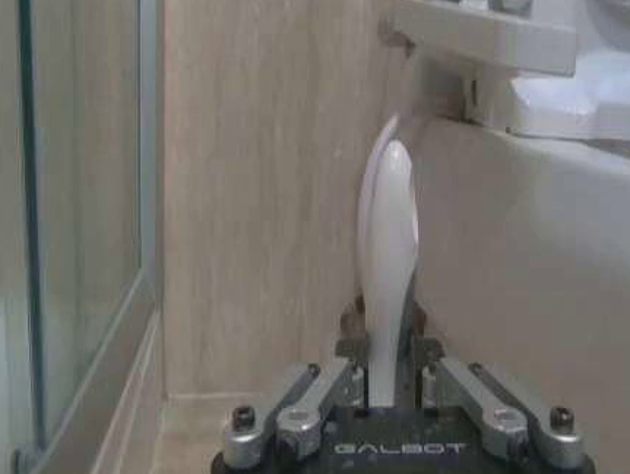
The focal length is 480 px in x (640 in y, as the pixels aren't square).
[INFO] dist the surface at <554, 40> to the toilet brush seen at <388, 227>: 211 mm.
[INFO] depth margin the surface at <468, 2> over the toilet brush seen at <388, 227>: 391 mm.
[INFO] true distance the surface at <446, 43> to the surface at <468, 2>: 201 mm.
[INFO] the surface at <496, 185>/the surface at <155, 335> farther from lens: The surface at <155, 335>.
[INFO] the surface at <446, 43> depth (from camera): 417 mm.
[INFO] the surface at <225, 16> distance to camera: 777 mm.
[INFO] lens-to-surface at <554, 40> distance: 311 mm.
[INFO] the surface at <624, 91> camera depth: 489 mm.
